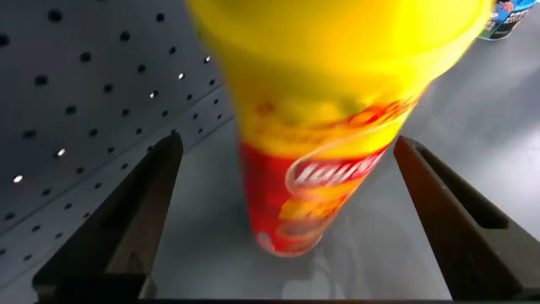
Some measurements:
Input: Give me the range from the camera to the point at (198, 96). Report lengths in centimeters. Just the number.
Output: 25.9
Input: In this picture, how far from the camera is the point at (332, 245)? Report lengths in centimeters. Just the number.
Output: 23.4
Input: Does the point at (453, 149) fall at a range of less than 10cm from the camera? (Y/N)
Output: N
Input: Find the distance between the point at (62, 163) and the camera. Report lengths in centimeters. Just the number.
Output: 20.4
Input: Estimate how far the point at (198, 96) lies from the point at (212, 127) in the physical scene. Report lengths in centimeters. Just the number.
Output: 4.3
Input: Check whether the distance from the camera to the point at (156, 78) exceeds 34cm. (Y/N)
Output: N
